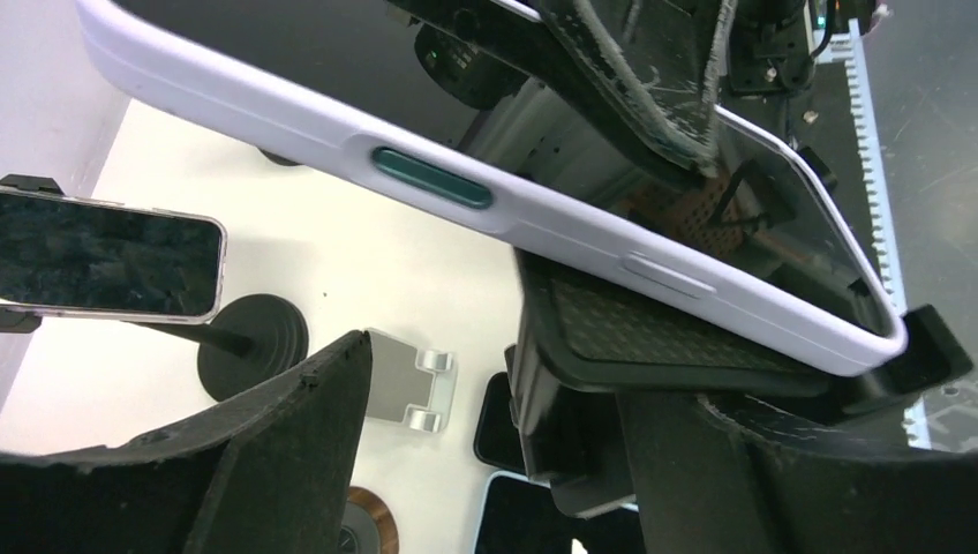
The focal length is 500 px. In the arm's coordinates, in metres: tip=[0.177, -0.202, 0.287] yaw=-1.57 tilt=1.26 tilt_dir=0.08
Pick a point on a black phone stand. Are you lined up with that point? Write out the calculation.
Black phone stand: pixel (253, 341)
Spot straight below the gripper: (489, 340)
Error right in the image ≈ -0.297 m
Error up in the image ≈ 0.078 m
Image right, in the arm's axes = (cos(yaw), sin(yaw)) = (cos(-1.57), sin(-1.57)) = (0.001, -1.000)
Image up, in the arm's axes = (-sin(yaw), cos(yaw)) = (1.000, 0.001)
Move = error right · image right + error up · image up = -0.297 · (0.001, -1.000) + 0.078 · (1.000, 0.001) = (0.078, 0.297) m
Goal = tip + move = (0.177, -0.202) + (0.078, 0.297) = (0.255, 0.095) m
Distance to move = √(0.078² + 0.297²) = 0.307 m
Lined up (within 0.02 m)? 0.307 ≥ 0.02, so no
